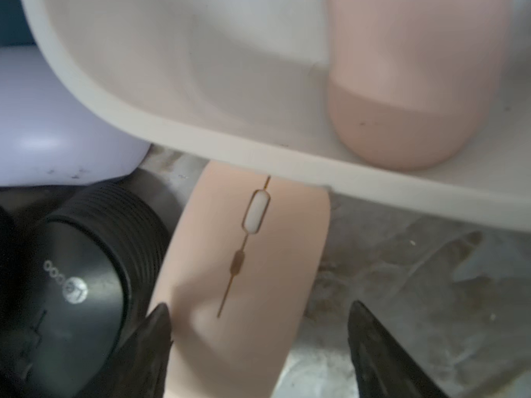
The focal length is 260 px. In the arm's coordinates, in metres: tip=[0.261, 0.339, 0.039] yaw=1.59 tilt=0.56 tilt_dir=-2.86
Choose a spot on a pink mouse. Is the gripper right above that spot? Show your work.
Pink mouse: pixel (241, 280)
Where the gripper would land: (262, 318)
Offset right in the picture ≈ -0.007 m
Offset up in the picture ≈ 0.013 m
Picture right, in the arm's axes = (cos(yaw), sin(yaw)) = (cos(1.59), sin(1.59)) = (-0.019, 1.000)
Picture up, in the arm's axes = (-sin(yaw), cos(yaw)) = (-1.000, -0.019)
Move = offset right · picture right + offset up · picture up = -0.007 · (-0.019, 1.000) + 0.013 · (-1.000, -0.019) = (-0.013, -0.007) m
New position = tip + move = (0.261, 0.339) + (-0.013, -0.007) = (0.248, 0.332) m
Length of the move = √((-0.013)² + (-0.007)²) = 0.015 m
Lined up (within 0.02 m)? 0.015 < 0.02, so yes
